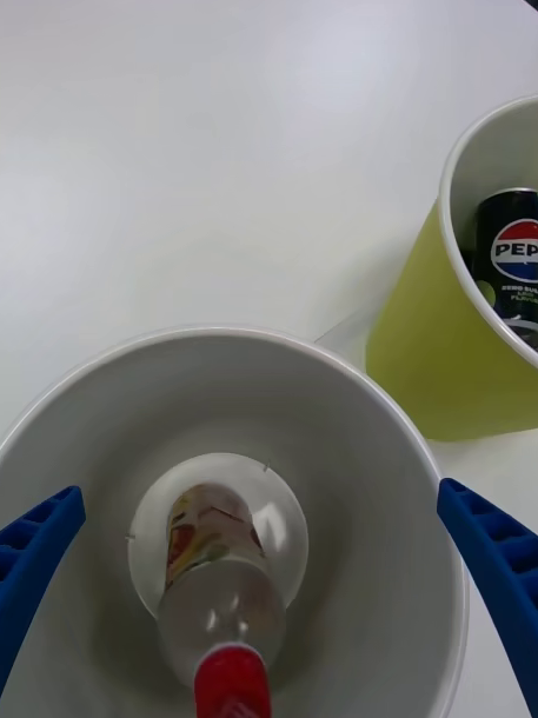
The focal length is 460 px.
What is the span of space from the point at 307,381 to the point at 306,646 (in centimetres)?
17.5

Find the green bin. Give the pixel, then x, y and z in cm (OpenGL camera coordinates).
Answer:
(425, 353), at (10.6, 0.4, -31.4)

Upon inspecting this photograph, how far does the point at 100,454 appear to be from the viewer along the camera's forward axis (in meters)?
0.267

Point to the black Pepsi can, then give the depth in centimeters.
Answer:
(518,256), 32.4 centimeters

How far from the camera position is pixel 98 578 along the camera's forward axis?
29.5 cm

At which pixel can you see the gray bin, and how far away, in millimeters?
(373, 480), 252 millimeters

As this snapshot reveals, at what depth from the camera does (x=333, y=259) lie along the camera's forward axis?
0.497m

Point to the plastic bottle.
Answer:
[216,573]

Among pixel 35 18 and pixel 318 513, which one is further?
pixel 35 18

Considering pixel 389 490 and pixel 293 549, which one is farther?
pixel 293 549

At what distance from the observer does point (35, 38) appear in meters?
0.565

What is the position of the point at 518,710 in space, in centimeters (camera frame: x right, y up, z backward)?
(20.4, -28.7, -37.2)

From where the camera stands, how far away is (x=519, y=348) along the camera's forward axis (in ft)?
0.737

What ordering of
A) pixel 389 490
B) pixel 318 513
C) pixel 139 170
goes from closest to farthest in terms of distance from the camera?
pixel 389 490 → pixel 318 513 → pixel 139 170

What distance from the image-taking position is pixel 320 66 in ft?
1.931

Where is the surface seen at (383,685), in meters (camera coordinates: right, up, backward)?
(0.051, -0.147, -0.204)

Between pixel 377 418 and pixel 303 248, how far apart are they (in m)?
0.314

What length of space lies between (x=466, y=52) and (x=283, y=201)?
0.356m

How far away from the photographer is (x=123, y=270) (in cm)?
47.1

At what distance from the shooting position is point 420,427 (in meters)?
0.425

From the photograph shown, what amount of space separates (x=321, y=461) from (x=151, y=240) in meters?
0.305
